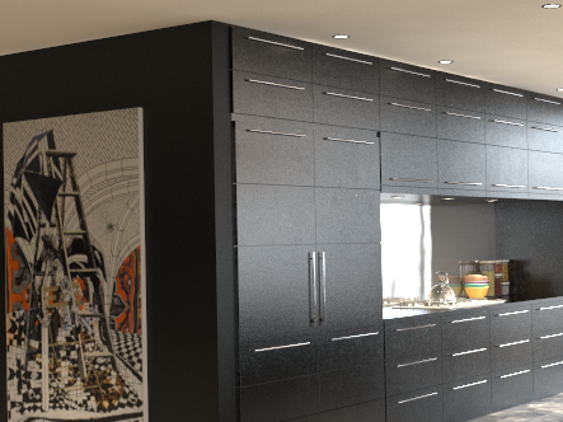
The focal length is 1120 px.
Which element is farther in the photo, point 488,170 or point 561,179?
point 561,179

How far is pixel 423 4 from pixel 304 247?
5.42 feet

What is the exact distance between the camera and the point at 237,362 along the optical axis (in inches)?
240

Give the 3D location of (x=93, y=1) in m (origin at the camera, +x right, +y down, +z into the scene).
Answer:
(-0.91, -1.02, 5.59)

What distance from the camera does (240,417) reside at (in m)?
6.08

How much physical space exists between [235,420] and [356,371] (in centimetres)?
113

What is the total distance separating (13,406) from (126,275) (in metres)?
1.26

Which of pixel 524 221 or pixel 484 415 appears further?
pixel 524 221

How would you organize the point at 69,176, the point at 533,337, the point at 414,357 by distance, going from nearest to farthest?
1. the point at 69,176
2. the point at 414,357
3. the point at 533,337

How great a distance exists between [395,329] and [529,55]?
2004mm

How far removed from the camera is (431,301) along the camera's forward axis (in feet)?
27.0

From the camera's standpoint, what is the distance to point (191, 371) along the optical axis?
6.09 meters

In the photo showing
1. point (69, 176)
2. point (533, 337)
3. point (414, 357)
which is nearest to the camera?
point (69, 176)

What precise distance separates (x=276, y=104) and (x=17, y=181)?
5.60ft

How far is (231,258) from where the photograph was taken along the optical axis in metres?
6.09

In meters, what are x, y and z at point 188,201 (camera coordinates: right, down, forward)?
(-0.49, -0.05, 6.12)

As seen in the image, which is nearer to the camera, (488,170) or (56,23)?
(56,23)

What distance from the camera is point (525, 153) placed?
888 cm

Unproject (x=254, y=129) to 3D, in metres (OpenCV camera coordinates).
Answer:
(-0.14, -0.45, 6.25)

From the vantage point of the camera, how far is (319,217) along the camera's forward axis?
21.9 feet

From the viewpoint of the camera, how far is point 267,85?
6.35m

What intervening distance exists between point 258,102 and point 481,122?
259 cm

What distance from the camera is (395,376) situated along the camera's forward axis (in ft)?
23.9
